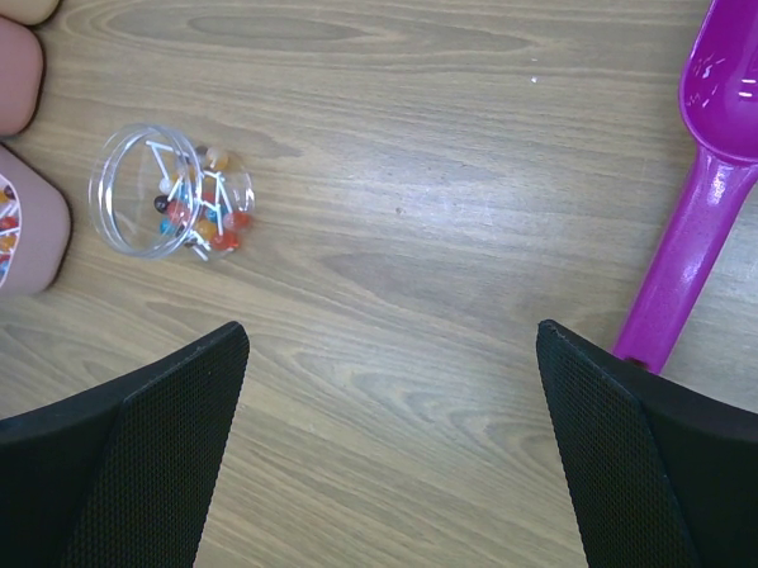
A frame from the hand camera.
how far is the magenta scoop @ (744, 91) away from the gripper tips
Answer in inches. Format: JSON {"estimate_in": 7.4}
